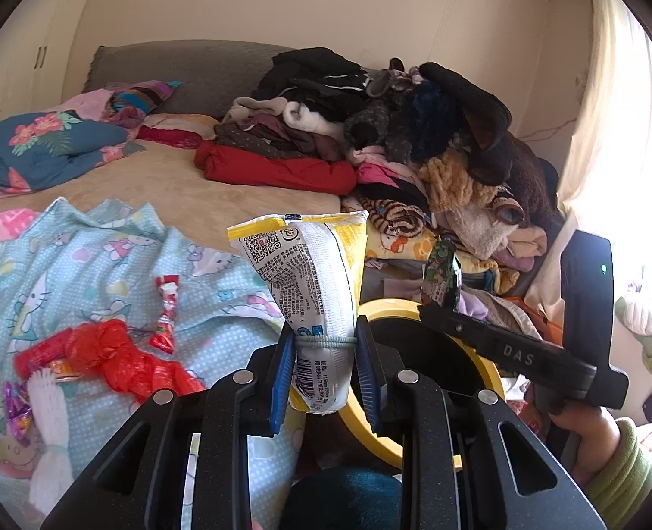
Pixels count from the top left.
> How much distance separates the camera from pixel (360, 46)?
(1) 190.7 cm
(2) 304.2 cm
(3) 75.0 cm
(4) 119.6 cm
4
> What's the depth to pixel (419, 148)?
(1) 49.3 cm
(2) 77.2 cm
2
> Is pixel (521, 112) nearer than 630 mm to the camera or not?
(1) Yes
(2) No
2
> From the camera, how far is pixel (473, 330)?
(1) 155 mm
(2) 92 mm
1
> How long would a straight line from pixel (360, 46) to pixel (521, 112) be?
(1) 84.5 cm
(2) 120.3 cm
2
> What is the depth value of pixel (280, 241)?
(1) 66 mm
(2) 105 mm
2
